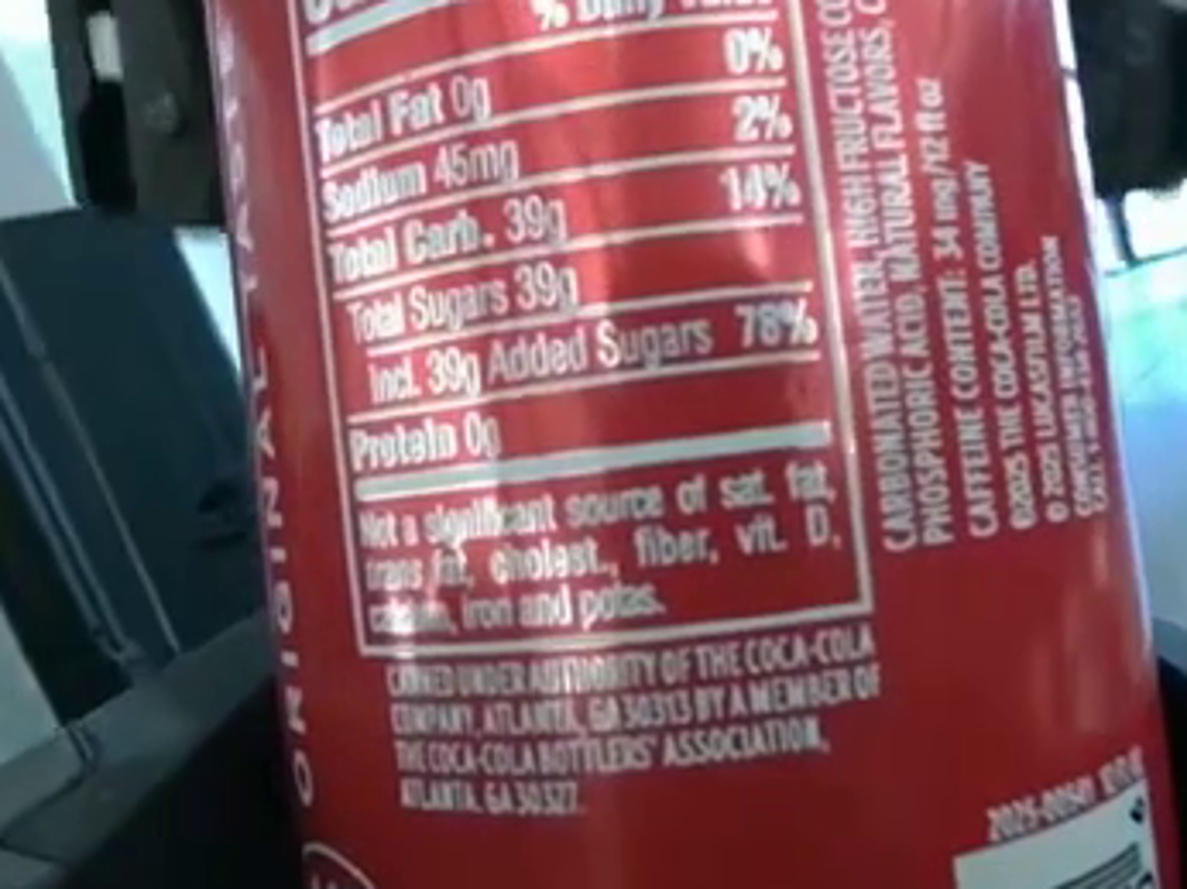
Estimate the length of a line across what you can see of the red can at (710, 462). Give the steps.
Actual size ≈ 5.8 cm
Edge pixels: (262, 512), (1111, 418)
Apparent size = √((1111 − 262)² + (512 − 418)²) = 854 px
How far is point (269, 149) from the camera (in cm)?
7.4
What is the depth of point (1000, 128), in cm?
7.1
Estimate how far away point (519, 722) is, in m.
0.07
